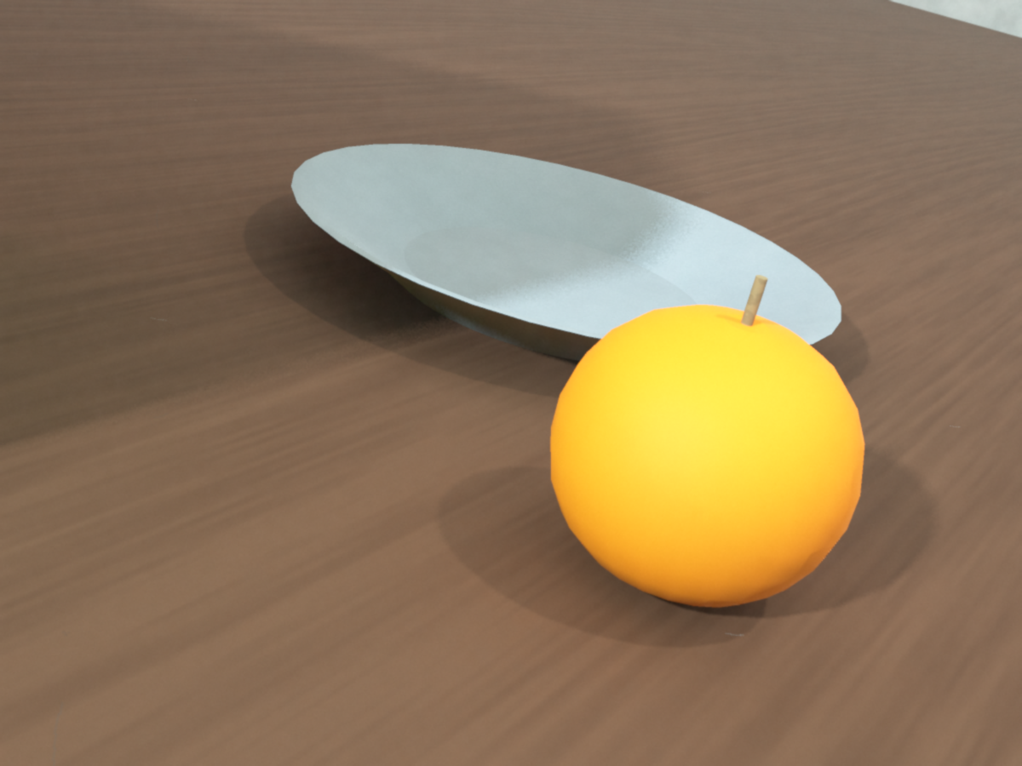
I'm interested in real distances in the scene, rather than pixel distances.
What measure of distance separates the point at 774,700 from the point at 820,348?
220 mm

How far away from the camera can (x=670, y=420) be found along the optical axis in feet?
0.777

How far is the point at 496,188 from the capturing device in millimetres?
485

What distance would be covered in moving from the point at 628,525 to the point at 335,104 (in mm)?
414

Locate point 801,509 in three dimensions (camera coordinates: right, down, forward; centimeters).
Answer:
(5.5, 2.4, 23.9)

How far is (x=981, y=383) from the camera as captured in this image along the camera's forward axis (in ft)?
1.470

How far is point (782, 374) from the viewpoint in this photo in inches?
9.54

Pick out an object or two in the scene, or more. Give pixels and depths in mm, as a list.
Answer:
- plate (547, 245): 465 mm

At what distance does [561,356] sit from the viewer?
0.377 meters

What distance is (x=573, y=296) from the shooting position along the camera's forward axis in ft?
1.376

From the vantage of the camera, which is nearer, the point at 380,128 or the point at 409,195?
the point at 409,195

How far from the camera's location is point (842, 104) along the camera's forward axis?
100.7 centimetres

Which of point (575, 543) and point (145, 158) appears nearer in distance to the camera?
point (575, 543)

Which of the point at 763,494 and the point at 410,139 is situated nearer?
the point at 763,494

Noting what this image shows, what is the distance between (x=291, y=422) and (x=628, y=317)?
0.148 metres

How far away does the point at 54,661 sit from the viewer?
8.15 inches

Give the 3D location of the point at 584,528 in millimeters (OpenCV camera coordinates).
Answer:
(15, 29, 253)
